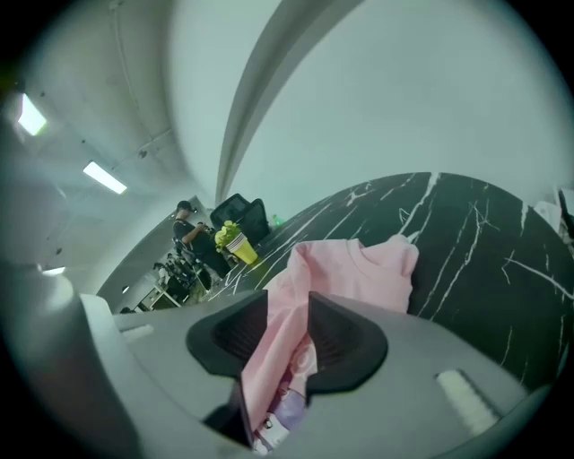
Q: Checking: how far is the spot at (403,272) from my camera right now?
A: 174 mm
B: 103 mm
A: B: 103 mm
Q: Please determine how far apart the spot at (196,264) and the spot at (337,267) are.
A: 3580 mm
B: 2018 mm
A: B: 2018 mm
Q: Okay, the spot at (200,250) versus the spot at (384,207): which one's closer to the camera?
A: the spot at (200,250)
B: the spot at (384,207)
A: B: the spot at (384,207)
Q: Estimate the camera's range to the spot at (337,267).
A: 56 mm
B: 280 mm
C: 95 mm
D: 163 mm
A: D: 163 mm
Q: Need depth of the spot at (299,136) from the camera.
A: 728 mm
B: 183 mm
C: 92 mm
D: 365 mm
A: A: 728 mm
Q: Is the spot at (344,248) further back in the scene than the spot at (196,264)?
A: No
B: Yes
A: A: No
